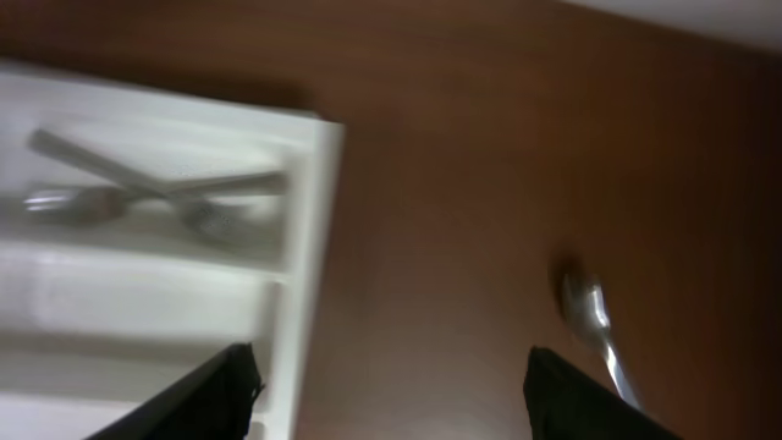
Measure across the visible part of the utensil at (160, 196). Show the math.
Physical span ≈ 19.2 cm
Edges: (35, 133), (254, 243)
Span in pixels = √((254 − 35)² + (243 − 133)²) = 245 px
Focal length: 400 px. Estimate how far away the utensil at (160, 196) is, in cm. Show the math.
Distance from the camera = focal length × physical span / span in pixels = 400 × 19.2 / 245 = 31.3 cm
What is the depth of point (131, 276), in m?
0.314
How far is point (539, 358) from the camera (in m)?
0.088
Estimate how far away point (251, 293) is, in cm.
32.9
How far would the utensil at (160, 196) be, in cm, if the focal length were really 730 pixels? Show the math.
Distance from the camera = focal length × physical span / span in pixels = 730 × 19.2 / 245 = 57.2 cm
